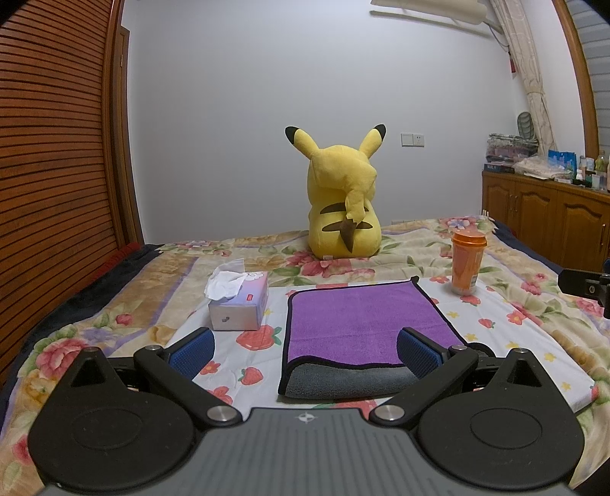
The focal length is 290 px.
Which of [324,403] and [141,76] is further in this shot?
[141,76]

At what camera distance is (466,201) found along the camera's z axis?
1.870 metres

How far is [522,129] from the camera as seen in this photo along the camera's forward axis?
157.3cm

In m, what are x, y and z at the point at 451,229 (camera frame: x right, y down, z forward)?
(0.607, -0.151, 1.095)

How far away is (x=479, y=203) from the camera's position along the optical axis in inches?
73.77

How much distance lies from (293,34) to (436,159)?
4.340 ft

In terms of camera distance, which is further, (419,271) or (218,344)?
(419,271)

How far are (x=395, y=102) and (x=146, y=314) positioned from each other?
1.870 meters

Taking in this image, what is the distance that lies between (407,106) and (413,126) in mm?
153

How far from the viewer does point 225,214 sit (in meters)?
1.858

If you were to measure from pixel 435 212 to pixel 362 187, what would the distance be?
4.447 feet

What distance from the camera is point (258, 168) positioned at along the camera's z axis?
1.761 metres

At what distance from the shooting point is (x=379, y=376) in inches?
13.33

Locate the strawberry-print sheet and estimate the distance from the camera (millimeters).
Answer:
(506,340), 393 millimeters

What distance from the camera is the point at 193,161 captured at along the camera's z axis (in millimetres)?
1717

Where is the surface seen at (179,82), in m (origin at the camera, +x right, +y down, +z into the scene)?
(-0.883, -1.246, 1.503)

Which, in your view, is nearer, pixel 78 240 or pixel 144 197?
pixel 78 240

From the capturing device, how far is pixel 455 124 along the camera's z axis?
1666mm
